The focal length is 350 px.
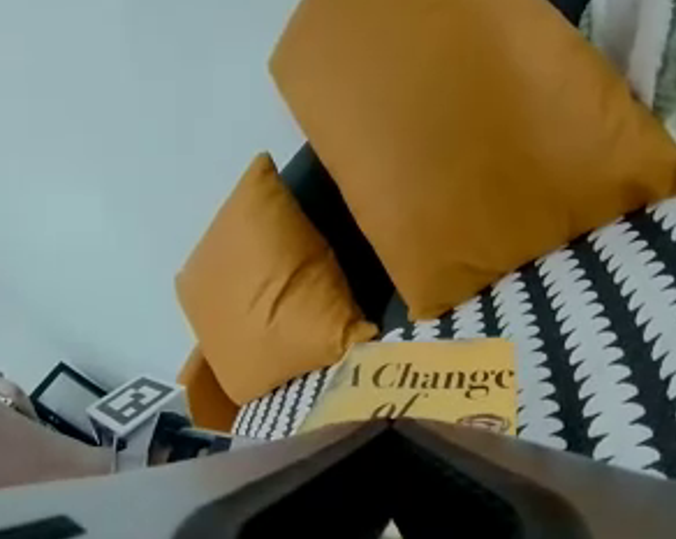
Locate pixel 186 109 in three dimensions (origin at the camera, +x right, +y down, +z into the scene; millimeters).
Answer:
(-297, -294, 615)

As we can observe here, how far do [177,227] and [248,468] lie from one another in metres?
0.821

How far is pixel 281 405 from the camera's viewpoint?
23.57 inches

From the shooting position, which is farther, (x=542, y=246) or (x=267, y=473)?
(x=542, y=246)

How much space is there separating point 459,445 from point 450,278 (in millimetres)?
305

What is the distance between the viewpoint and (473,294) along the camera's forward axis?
380 mm

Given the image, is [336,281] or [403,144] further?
[336,281]

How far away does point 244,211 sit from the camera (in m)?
0.540

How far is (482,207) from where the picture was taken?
31.1cm

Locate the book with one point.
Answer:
[434,387]

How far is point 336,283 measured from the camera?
0.529 meters

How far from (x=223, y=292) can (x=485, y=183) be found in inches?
19.02

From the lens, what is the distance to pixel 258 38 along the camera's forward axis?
1.645 ft

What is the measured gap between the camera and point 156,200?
0.769 m

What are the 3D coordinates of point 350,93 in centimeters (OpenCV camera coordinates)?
(1.0, -20.3, 37.4)

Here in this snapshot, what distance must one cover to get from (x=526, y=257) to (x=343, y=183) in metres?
0.234

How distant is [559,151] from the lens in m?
0.249

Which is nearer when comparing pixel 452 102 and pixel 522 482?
pixel 522 482
